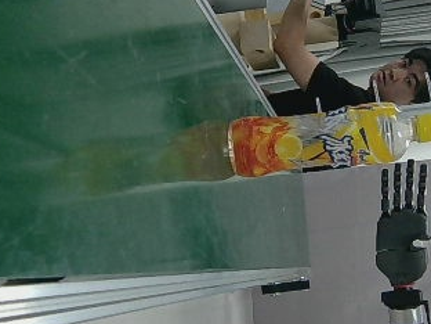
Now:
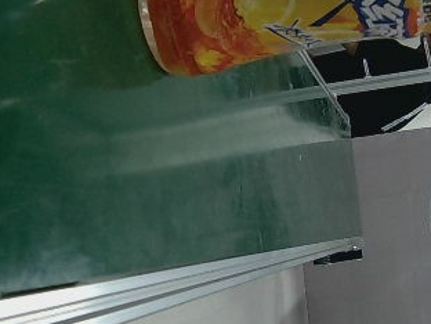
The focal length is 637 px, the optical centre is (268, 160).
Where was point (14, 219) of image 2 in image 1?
[23, 220]
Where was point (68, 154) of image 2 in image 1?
[63, 170]
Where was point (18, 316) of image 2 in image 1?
[21, 301]
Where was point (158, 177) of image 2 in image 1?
[131, 196]
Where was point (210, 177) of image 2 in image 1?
[174, 199]
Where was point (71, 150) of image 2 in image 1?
[65, 167]
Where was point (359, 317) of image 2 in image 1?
out of view
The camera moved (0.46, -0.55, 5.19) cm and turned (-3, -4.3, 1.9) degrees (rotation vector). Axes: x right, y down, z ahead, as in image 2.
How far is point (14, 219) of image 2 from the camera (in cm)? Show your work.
Match in image 1: (23, 220)
Lens distortion: small
Without the rotation = (23, 220) rotated by (3, 4.3, -1.9) degrees = (79, 192)
Parallax in x = 79 - 14 = 65 px
Pixels from centre = 79 - 268 = -189 px
Depth = (focal length × move right - pixels from centre × move ahead) / parallax = (637 × 0.46 - (-189) × 5.19) / 65 = (293.02 - (-980.91)) / 65 = 1273.93 / 65 = 19.6 cm
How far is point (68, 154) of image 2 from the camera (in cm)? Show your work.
Match in image 1: (63, 170)
Lens distortion: small
Without the rotation = (63, 170) rotated by (3, 4.3, -1.9) degrees = (114, 143)
Parallax in x = 114 - 68 = 46 px
Pixels from centre = 114 - 268 = -154 px
Depth = (focal length × move right - pixels from centre × move ahead) / parallax = (637 × 0.46 - (-154) × 5.19) / 46 = (293.02 - (-799.26)) / 46 = 1092.28 / 46 = 23.7 cm
